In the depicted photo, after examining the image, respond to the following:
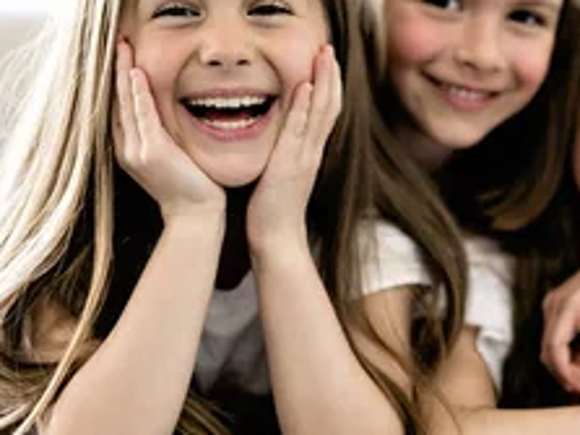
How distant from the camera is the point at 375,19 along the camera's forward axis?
175cm

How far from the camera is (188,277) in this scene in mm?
1432

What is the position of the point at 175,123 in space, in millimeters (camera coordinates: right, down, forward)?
(-87, -71, 1493)

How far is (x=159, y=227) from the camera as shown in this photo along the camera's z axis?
5.34ft

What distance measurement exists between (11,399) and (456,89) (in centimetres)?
51

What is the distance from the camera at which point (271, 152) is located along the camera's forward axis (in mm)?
1487

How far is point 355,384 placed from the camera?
4.77ft

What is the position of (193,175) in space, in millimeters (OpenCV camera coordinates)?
(-71, -31, 1446)

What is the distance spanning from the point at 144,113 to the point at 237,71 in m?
0.08

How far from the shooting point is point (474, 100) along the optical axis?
1.78 metres

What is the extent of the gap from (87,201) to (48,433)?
7.8 inches

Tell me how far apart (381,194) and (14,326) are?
0.33 metres

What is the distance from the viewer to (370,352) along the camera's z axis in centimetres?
154

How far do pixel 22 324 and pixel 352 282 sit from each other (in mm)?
262

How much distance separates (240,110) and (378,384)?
24cm

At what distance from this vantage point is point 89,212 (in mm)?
1560

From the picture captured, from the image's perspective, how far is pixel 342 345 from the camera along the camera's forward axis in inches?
57.4

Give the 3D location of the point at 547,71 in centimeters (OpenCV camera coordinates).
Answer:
(25, -14, 185)
